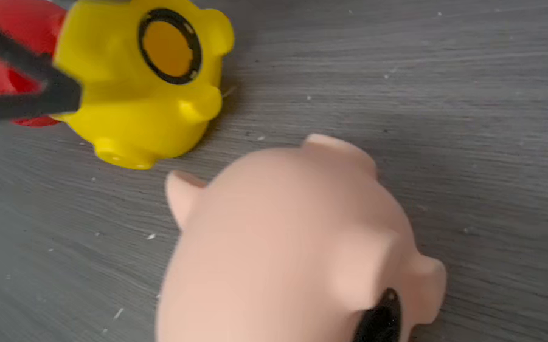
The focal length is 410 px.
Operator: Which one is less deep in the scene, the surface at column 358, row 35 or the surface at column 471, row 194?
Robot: The surface at column 471, row 194.
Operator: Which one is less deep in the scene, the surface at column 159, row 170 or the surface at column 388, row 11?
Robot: The surface at column 388, row 11.
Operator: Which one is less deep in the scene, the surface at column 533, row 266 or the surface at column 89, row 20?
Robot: The surface at column 533, row 266.
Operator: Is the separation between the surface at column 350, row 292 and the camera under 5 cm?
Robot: No.
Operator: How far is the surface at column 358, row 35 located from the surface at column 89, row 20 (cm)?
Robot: 16.0 cm.
